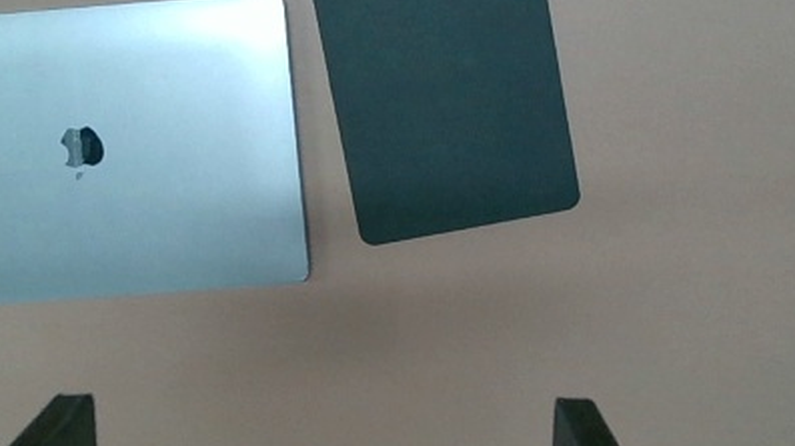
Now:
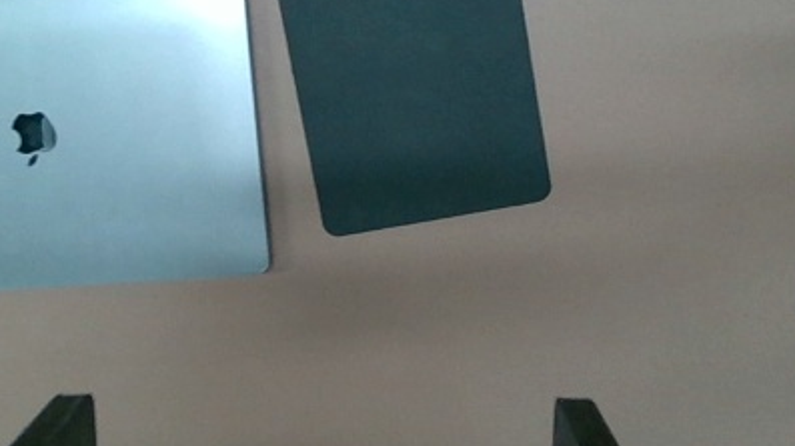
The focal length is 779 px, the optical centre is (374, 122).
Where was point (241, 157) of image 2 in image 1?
[281, 169]
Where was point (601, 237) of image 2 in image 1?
[629, 244]
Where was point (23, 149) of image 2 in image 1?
[71, 162]
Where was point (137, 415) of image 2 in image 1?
[178, 422]
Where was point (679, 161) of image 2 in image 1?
[703, 170]
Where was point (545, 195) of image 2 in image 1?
[574, 202]
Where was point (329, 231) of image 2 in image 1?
[366, 239]
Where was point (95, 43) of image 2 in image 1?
[141, 60]
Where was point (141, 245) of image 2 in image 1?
[184, 255]
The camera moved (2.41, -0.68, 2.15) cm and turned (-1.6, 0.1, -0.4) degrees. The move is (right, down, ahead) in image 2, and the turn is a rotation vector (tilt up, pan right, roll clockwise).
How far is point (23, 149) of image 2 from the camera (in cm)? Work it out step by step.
Same point in image 1: (71, 162)
Lens distortion: small
With the camera's turn undone = (71, 162) rotated by (1.6, -0.1, 0.4) degrees = (70, 138)
Parallax in x = 70 - 23 = 47 px
Pixels from centre = 70 - 374 = -304 px
Depth = (focal length * move right - pixels from centre * move ahead) / parallax = (779 * 2.41 - (-304) * 2.15) / 47 = (1877.39 - (-653.6)) / 47 = 2530.99 / 47 = 53.9 cm
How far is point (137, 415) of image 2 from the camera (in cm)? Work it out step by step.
Same point in image 1: (178, 422)
Lens distortion: small
With the camera's turn undone = (178, 422) rotated by (1.6, -0.1, 0.4) degrees = (177, 396)
Parallax in x = 177 - 137 = 40 px
Pixels from centre = 177 - 374 = -197 px
Depth = (focal length * move right - pixels from centre * move ahead) / parallax = (779 * 2.41 - (-197) * 2.15) / 40 = (1877.39 - (-423.55)) / 40 = 2300.94 / 40 = 57.5 cm
